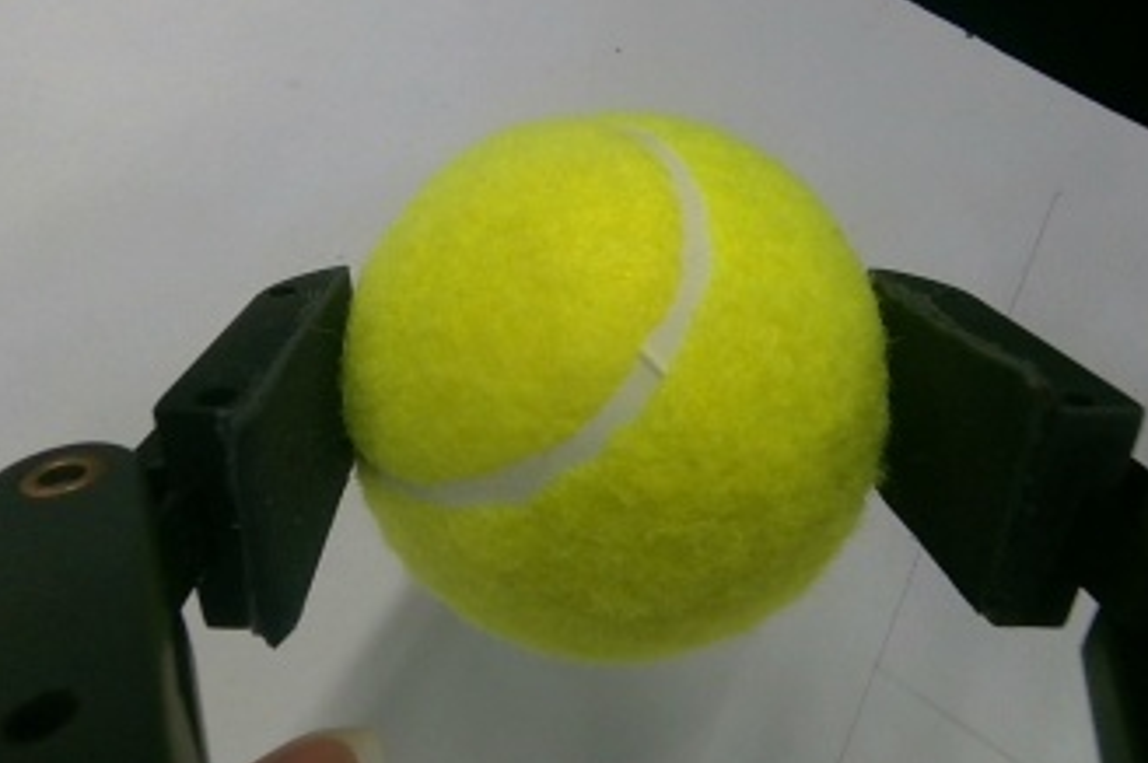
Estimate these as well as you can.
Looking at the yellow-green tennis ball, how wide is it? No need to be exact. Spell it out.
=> seven centimetres
